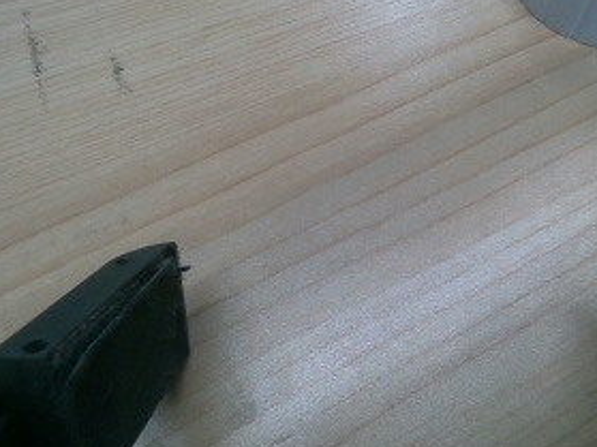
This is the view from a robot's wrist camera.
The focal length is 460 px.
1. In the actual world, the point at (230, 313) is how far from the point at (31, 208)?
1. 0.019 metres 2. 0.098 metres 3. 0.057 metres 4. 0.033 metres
3
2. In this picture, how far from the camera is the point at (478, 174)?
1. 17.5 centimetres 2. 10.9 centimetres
2
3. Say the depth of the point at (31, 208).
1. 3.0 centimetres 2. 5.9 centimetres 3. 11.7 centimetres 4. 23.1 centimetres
3
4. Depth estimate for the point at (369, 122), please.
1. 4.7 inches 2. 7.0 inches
1
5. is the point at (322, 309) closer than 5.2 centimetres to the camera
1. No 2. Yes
1
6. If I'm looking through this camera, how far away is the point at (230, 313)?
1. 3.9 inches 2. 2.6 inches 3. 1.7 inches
1
